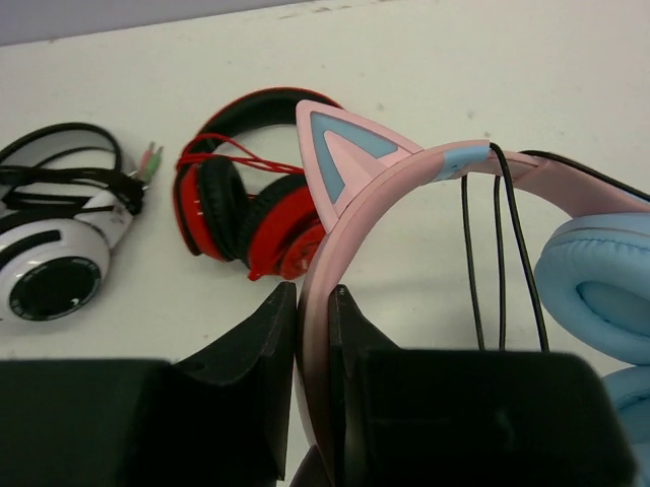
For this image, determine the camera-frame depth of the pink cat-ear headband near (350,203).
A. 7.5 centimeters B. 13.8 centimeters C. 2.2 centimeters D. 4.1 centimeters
B.
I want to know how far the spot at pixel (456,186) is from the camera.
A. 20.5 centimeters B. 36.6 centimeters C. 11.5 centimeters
B.
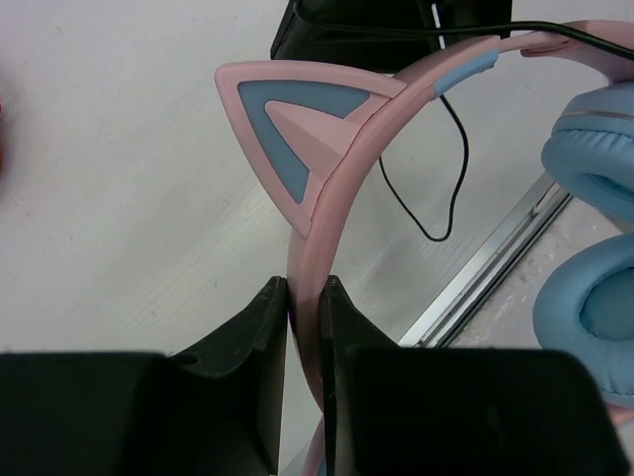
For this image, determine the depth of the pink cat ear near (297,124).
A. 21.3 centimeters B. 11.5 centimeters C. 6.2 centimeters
B.
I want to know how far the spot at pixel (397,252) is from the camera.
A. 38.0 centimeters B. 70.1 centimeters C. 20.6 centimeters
A.
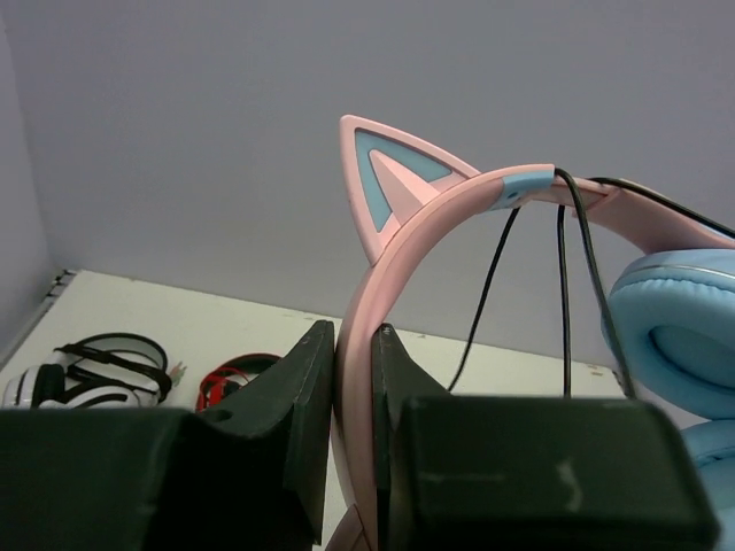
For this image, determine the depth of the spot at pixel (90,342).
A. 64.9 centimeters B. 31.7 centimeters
A.
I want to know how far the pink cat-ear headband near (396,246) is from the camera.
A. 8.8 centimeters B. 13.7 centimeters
B.
